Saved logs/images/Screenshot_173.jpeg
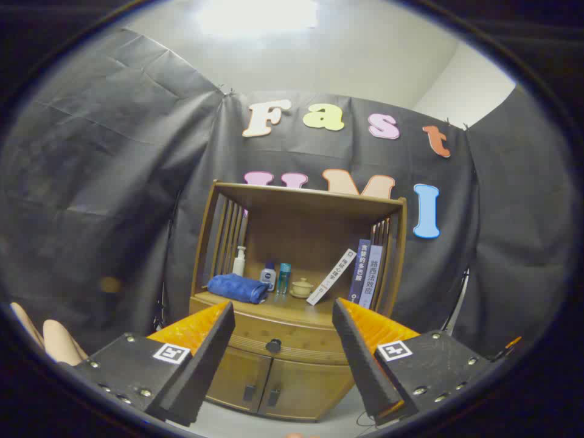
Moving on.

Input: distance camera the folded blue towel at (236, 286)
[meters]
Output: The folded blue towel at (236, 286) sits about 0.536 m away.
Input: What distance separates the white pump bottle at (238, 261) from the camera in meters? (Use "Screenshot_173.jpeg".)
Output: Depth: 0.733 m.
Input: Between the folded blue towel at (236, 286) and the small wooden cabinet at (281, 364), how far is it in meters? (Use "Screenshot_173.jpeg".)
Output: Roughly 0.290 m.
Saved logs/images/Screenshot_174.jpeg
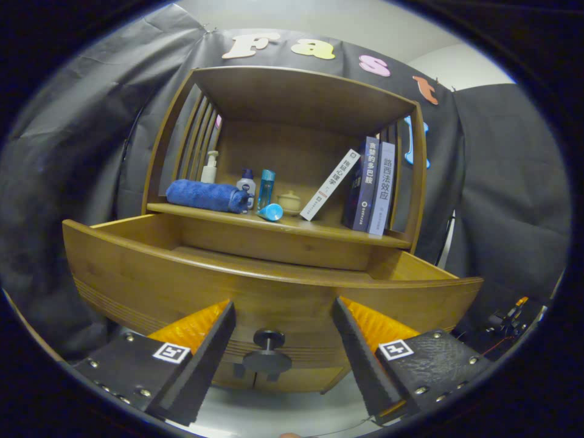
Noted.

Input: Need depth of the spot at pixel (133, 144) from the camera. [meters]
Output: The camera is 0.525 m from the spot at pixel (133, 144).
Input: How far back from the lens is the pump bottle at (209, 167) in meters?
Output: It's 0.540 m away.
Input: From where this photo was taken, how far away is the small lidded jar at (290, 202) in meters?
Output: Roughly 0.558 m from the viewpoint.
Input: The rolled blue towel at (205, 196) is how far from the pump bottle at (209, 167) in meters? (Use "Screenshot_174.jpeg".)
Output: About 0.229 m.
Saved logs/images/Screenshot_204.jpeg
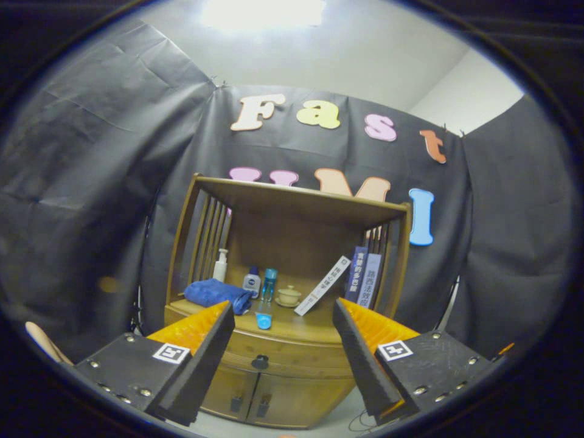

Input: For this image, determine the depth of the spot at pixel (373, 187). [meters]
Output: That's 0.819 m.
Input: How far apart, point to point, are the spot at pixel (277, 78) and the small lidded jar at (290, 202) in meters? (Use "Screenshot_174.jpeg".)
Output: My estimate is 0.385 m.
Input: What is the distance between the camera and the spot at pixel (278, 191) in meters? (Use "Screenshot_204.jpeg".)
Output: About 0.463 m.
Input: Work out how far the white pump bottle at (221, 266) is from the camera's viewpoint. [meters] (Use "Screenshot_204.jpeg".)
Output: About 0.644 m from the camera.
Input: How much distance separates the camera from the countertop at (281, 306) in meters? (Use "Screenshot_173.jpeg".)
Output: Around 0.556 m.
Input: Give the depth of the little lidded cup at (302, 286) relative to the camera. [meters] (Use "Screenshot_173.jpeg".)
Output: Looks like 0.671 m.
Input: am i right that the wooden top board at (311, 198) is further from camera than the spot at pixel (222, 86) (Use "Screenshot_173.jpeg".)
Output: No.
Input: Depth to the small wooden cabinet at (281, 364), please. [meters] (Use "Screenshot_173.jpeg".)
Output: Somewhere near 0.380 m.
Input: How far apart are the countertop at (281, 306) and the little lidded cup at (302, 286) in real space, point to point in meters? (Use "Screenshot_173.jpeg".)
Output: Just about 0.137 m.
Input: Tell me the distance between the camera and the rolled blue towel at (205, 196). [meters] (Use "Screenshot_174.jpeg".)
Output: The depth is 0.363 m.
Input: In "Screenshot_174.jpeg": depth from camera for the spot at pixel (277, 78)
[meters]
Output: Estimated at 0.347 m.
